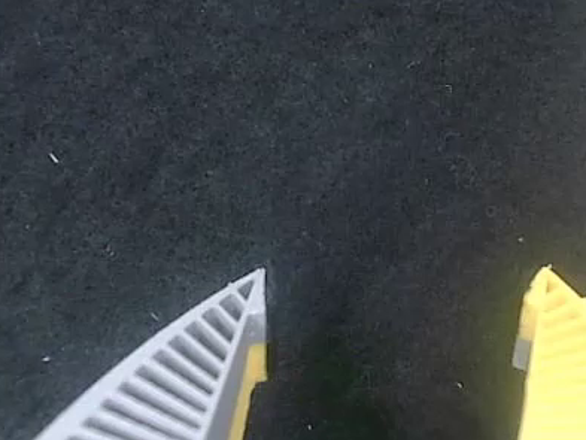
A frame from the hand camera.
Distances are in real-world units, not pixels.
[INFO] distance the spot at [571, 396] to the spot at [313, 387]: 7 cm
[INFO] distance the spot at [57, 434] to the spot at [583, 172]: 13 cm
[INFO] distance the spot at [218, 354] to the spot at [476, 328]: 7 cm
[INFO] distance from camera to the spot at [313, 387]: 15 cm
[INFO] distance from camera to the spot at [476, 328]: 16 cm
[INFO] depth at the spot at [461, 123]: 16 cm
